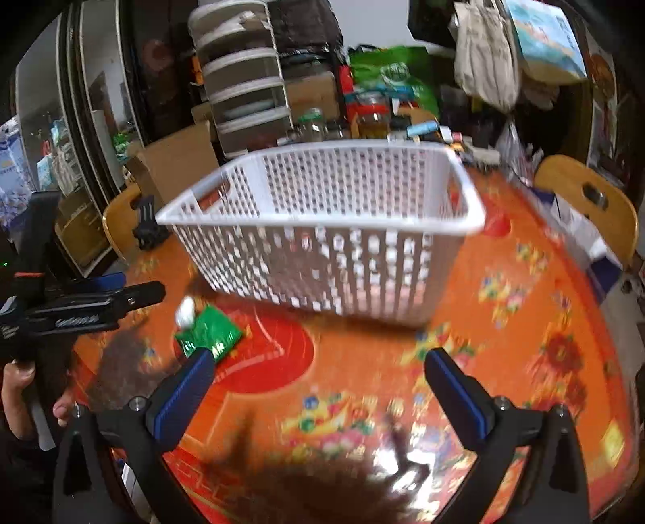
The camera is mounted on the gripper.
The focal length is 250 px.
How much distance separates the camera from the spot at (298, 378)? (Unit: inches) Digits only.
8.2
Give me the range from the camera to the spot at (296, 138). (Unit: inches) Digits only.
23.3
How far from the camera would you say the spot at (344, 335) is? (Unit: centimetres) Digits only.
23.5
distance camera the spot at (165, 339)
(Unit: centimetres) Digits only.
26.2
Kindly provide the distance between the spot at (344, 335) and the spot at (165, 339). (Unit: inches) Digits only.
8.7
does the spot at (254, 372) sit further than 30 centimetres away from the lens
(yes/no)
no
